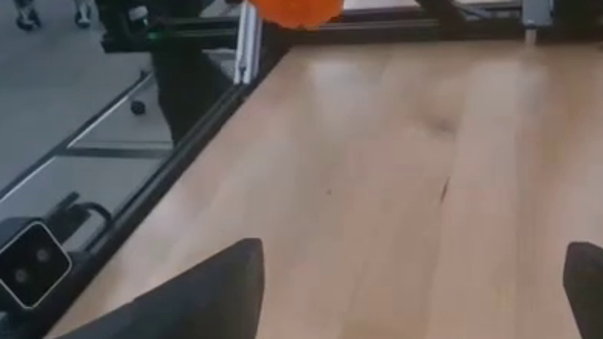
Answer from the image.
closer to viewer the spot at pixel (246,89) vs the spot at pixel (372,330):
the spot at pixel (372,330)
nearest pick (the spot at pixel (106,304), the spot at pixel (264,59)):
the spot at pixel (106,304)
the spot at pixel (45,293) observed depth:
33.3 cm
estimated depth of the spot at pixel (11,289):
31.8 cm
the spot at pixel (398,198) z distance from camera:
36.5 cm
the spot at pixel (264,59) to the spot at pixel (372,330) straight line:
42.4 cm
